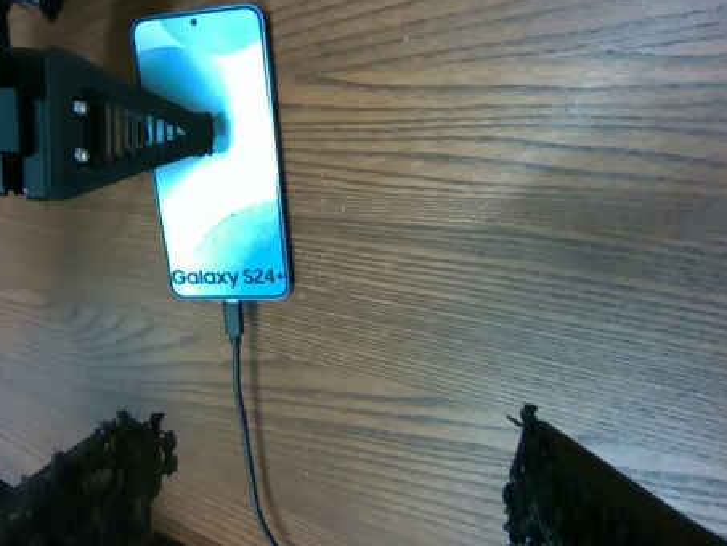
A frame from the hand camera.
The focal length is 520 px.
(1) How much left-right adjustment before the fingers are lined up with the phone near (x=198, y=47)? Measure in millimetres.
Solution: left: 79
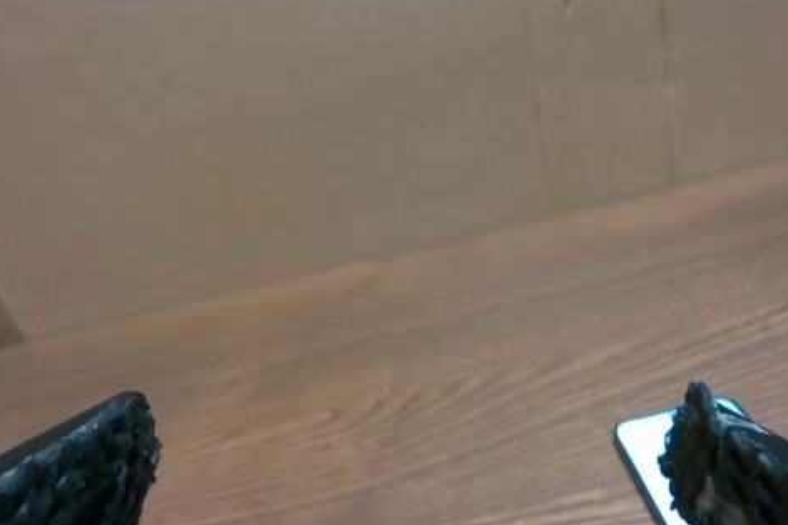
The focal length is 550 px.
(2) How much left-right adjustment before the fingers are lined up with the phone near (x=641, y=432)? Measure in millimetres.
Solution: right: 132
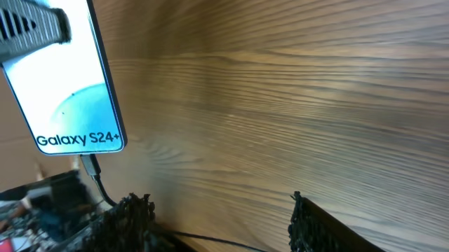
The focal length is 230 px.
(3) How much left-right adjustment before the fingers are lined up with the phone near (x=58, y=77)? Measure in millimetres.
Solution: left: 118
